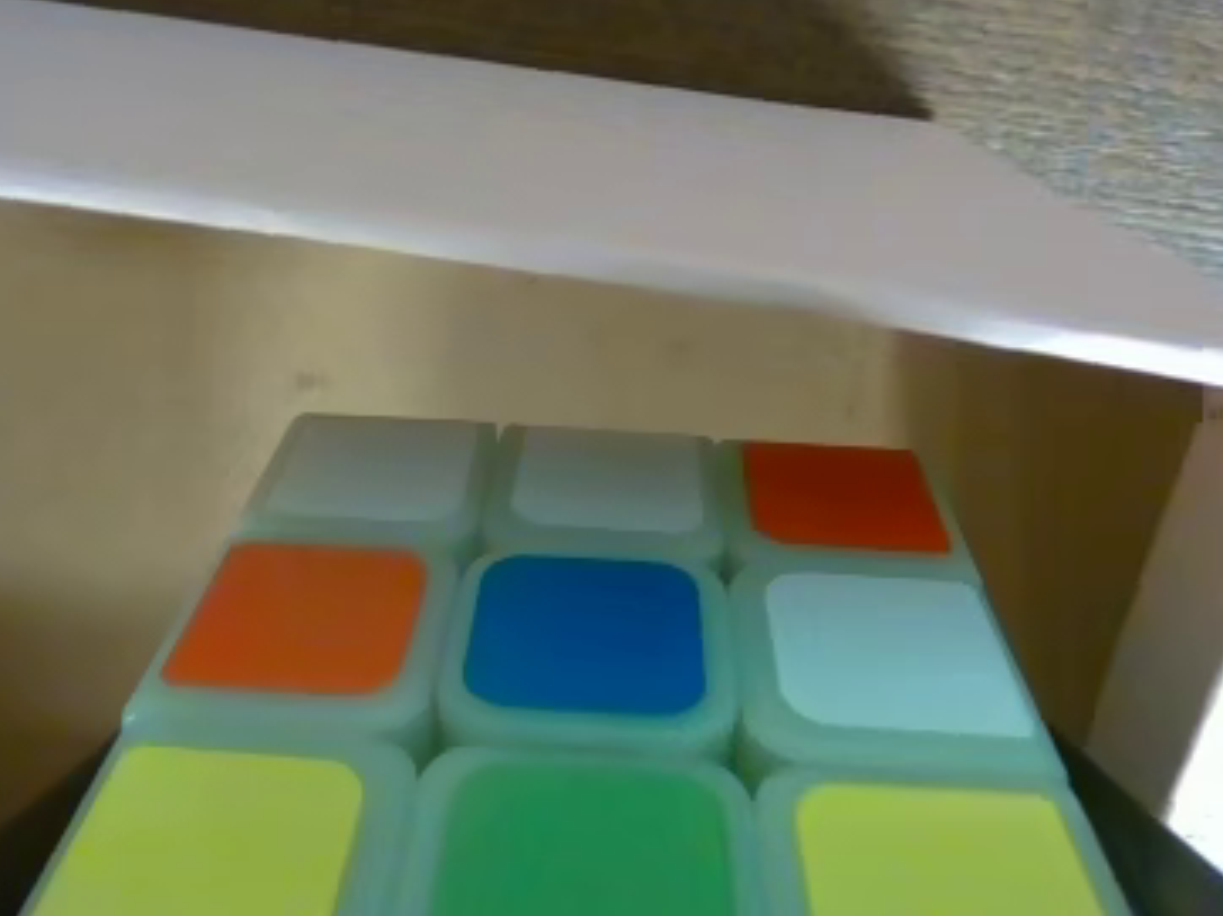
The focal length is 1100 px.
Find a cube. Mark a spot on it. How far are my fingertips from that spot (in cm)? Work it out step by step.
Where the fingertips would meet: pixel (542, 726), depth ≈ 9.5 cm
Cube: pixel (589, 667), depth ≈ 7.0 cm
Forward = object depth − fingertip depth = 7.0 − 9.5 = -2.5 cm
Right of the fingertips ≈ 0.3 cm
Down from the fingertips ≈ -1.3 cm
Distance = √(forward² + right² + down²) = √((-2.5)² + 0.3² + (-1.3)²) = 2.8 cm
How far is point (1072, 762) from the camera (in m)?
0.069
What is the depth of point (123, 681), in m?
0.205
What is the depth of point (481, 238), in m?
0.070
